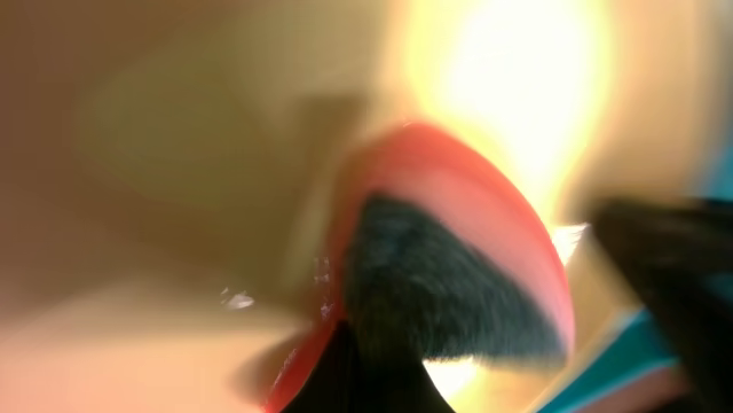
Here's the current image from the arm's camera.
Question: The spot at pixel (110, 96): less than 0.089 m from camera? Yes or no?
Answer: yes

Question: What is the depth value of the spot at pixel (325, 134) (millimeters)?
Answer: 80 mm, roughly.

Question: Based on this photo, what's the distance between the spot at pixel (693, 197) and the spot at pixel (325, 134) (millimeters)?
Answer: My estimate is 127 mm.

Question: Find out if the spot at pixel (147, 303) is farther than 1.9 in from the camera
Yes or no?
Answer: yes

